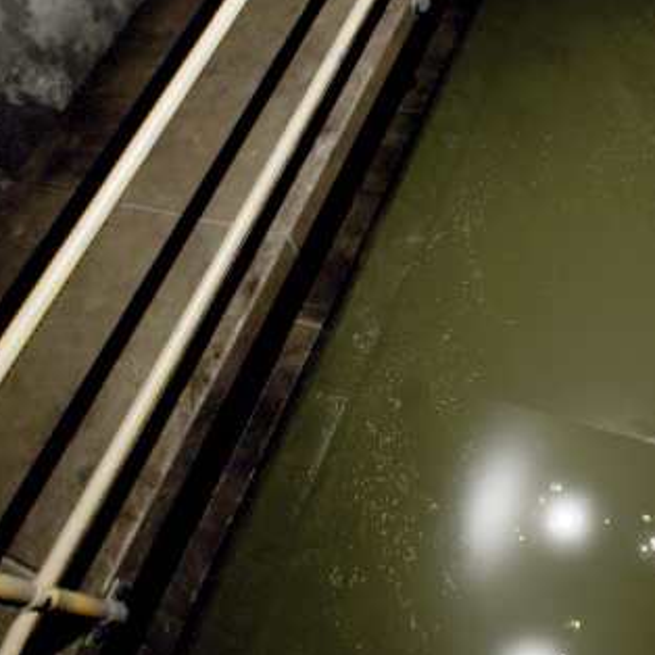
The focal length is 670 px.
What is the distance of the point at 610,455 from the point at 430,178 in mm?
1537

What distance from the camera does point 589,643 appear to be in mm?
2291

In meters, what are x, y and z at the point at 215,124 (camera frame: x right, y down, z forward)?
(-0.44, -0.81, 2.62)

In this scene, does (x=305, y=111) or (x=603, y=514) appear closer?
(x=305, y=111)

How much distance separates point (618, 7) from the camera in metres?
3.66

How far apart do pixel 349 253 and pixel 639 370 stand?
1.29 meters

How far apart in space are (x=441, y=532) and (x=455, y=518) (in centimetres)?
8

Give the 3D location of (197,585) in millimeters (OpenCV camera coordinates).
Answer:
(-483, 948, 2474)

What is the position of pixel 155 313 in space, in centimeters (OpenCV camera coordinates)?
(-58, -5, 224)

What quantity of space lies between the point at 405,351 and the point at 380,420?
341mm

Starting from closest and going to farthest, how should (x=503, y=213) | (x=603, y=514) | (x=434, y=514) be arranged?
(x=603, y=514) → (x=434, y=514) → (x=503, y=213)

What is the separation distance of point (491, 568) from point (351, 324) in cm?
116

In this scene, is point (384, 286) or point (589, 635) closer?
point (589, 635)

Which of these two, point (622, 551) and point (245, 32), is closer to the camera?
point (622, 551)

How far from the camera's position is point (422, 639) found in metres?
2.44

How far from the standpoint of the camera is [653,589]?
7.59ft

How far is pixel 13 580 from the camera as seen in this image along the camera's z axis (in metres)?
1.48

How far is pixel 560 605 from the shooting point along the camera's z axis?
2368 millimetres

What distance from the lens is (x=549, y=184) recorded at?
3228 mm

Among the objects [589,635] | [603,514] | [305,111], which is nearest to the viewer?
[305,111]

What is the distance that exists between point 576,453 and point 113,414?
5.64 ft

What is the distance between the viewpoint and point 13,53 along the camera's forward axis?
2.70 m

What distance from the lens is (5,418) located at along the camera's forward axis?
2209 millimetres
